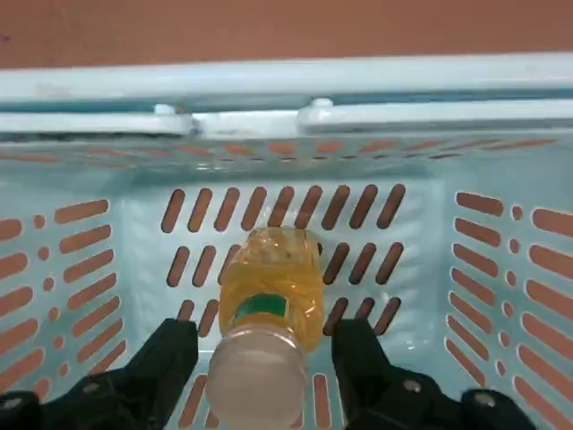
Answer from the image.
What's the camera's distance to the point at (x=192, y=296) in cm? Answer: 29.5cm or so.
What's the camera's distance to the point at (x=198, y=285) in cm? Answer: 29.3cm or so.
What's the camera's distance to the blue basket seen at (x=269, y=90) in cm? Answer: 9.3cm or so.
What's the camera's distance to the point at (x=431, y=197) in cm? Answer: 27.2cm or so.
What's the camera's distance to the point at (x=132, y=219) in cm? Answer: 28.0cm or so.
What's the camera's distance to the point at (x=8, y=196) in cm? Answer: 17.5cm or so.
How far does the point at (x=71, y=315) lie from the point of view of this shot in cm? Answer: The depth is 22.4cm.
